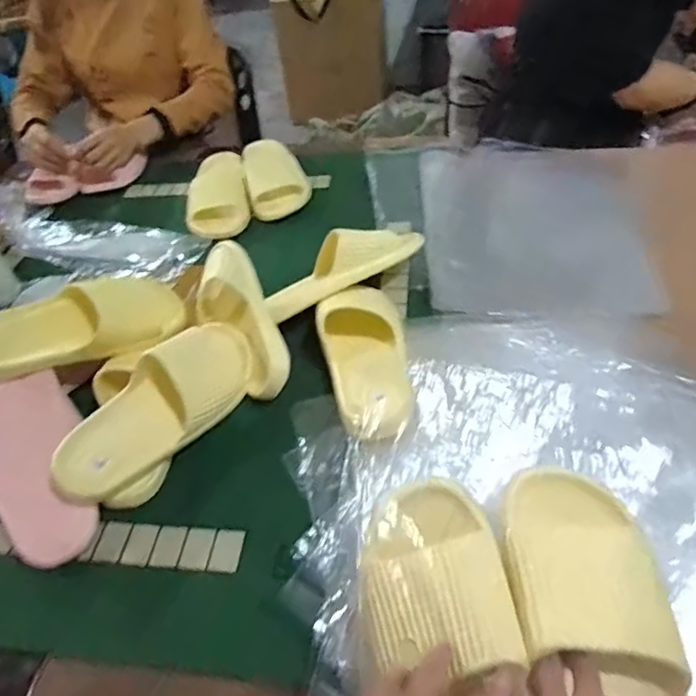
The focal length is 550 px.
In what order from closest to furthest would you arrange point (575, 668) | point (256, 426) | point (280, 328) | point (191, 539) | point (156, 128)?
point (575, 668), point (191, 539), point (256, 426), point (280, 328), point (156, 128)

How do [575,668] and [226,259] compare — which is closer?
[575,668]

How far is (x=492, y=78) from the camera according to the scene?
1.223 meters

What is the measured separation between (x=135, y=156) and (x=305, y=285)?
0.541 meters

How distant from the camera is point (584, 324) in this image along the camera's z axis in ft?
2.304

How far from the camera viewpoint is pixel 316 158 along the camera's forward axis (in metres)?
0.987

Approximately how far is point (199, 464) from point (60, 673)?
8.34 inches

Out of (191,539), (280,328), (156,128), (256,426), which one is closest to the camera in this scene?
(191,539)

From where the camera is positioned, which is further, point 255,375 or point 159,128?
point 159,128

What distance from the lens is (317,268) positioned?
2.510 feet

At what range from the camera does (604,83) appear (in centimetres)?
100.6

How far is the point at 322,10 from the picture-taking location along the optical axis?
1944 millimetres

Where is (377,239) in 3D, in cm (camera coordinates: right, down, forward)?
(3.7, -13.9, 70.3)

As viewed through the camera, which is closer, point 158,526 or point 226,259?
point 158,526

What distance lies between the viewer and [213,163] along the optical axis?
967mm

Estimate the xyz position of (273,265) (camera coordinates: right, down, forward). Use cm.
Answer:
(-12.9, -14.3, 95.4)

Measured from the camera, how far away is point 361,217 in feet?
3.140

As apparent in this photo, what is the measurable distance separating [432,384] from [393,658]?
227mm

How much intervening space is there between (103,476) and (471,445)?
365mm

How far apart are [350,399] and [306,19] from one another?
1873mm

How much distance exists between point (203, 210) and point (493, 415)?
601 millimetres

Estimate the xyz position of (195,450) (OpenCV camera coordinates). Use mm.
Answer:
(-169, 113, 620)

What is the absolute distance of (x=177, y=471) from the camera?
608 mm
